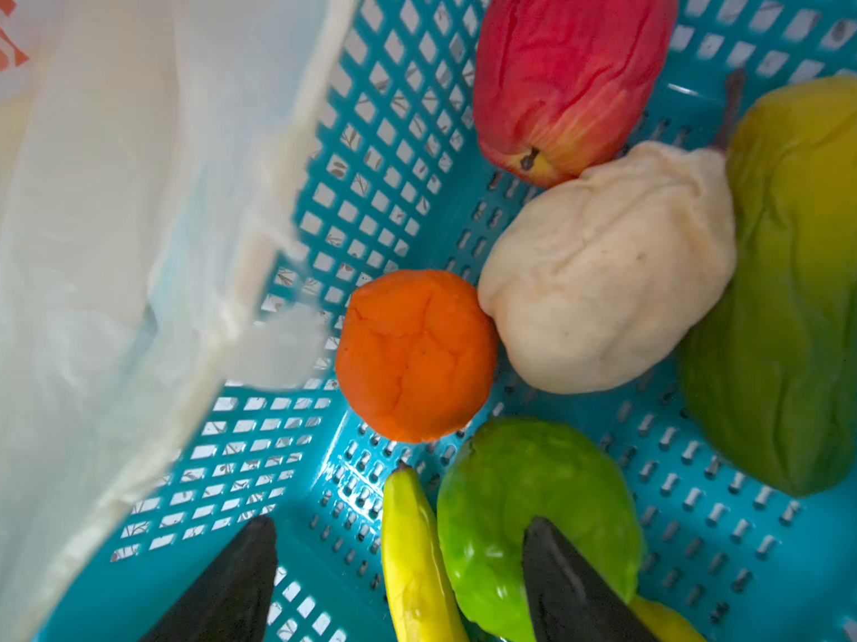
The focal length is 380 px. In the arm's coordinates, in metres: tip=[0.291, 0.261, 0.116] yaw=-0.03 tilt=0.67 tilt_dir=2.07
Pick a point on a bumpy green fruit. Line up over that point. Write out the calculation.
Bumpy green fruit: at (528, 467)
Where the gripper would land: (443, 484)
Offset right in the image ≈ 0.031 m
Offset up in the image ≈ 0.011 m
Image right, in the arm's axes = (cos(yaw), sin(yaw)) = (cos(-0.03), sin(-0.03)) = (1.000, -0.030)
Image up, in the arm's axes = (-sin(yaw), cos(yaw)) = (0.030, 1.000)
Move = offset right × image right + offset up × image up = 0.031 × (1.000, -0.030) + 0.011 × (0.030, 1.000) = (0.031, 0.010) m
Goal = tip + move = (0.291, 0.261) + (0.031, 0.010) = (0.322, 0.271) m
Distance to move = √(0.031² + 0.010²) = 0.033 m
Lined up before the move (within 0.02 m)? 0.033 ≥ 0.02, so no
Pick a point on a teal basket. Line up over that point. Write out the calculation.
Teal basket: at (807, 583)
Where the gripper would land: (443, 484)
Offset right in the image ≈ 0.125 m
Offset up in the image ≈ -0.034 m
Image right, in the arm's axes = (cos(yaw), sin(yaw)) = (cos(-0.03), sin(-0.03)) = (1.000, -0.030)
Image up, in the arm's axes = (-sin(yaw), cos(yaw)) = (0.030, 1.000)
Move = offset right × image right + offset up × image up = 0.125 × (1.000, -0.030) + (-0.034) × (0.030, 1.000) = (0.124, -0.038) m
Goal = tip + move = (0.291, 0.261) + (0.124, -0.038) = (0.415, 0.223) m
Distance to move = √(0.124² + (-0.038)²) = 0.130 m
Lined up before the move (within 0.02 m)? 0.130 ≥ 0.02, so no
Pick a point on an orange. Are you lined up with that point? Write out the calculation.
Orange: at (417, 354)
Where the gripper would land: (443, 484)
Offset right in the image ≈ -0.009 m
Offset up in the image ≈ 0.045 m
Image right, in the arm's axes = (cos(yaw), sin(yaw)) = (cos(-0.03), sin(-0.03)) = (1.000, -0.030)
Image up, in the arm's axes = (-sin(yaw), cos(yaw)) = (0.030, 1.000)
Move = offset right × image right + offset up × image up = -0.009 × (1.000, -0.030) + 0.045 × (0.030, 1.000) = (-0.008, 0.045) m
Goal = tip + move = (0.291, 0.261) + (-0.008, 0.045) = (0.283, 0.306) m
Distance to move = √((-0.008)² + 0.045²) = 0.046 m
Lined up (within 0.02 m)? 0.046 ≥ 0.02, so no
